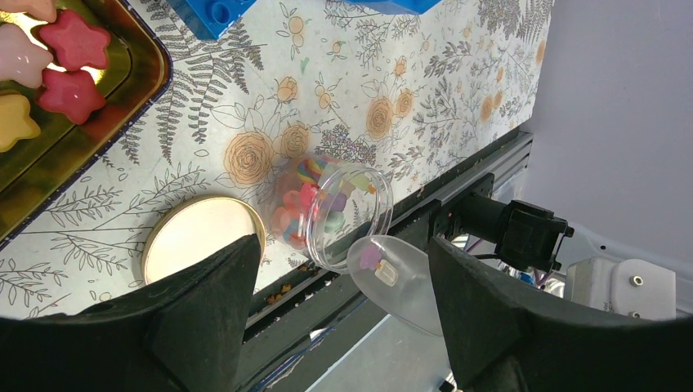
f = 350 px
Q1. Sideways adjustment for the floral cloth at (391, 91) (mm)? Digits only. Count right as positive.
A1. 44

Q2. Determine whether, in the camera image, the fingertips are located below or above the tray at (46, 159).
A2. Below

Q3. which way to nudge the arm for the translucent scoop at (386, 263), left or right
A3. right

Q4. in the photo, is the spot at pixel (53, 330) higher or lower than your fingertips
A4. Lower

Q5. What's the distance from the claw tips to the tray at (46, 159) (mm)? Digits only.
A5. 138

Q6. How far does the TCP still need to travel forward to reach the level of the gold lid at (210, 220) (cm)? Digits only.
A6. 6.1

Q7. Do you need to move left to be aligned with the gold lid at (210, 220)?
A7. Yes

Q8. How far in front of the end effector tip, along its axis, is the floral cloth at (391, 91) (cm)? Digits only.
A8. 22.1

